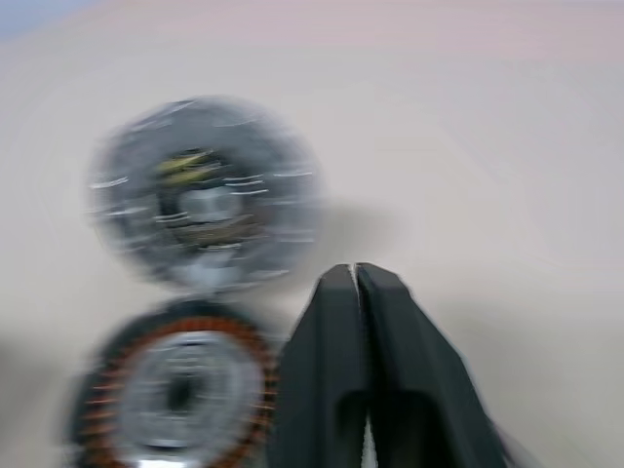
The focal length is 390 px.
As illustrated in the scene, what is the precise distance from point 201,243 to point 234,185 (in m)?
0.030

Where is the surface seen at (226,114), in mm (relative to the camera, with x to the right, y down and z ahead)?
(-33, -49, 151)

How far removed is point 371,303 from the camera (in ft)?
0.250

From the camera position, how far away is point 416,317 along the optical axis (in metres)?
0.071

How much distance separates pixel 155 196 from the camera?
16.2 cm

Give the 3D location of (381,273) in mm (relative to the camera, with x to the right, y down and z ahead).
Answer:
(17, 8, 88)

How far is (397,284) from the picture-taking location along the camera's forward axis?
0.080 meters

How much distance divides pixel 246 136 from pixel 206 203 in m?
0.034

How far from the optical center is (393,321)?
2.74 inches

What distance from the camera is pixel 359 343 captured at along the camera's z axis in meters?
0.067

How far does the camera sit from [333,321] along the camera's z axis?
0.071 meters

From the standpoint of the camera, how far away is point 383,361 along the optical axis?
0.064 m

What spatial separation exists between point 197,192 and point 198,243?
23 mm

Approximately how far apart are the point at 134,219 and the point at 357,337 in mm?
129

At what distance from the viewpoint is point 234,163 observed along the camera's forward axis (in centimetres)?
16.0

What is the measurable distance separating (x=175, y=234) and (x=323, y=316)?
114 mm

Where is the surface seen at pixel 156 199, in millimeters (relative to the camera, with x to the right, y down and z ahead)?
(-65, -16, 162)
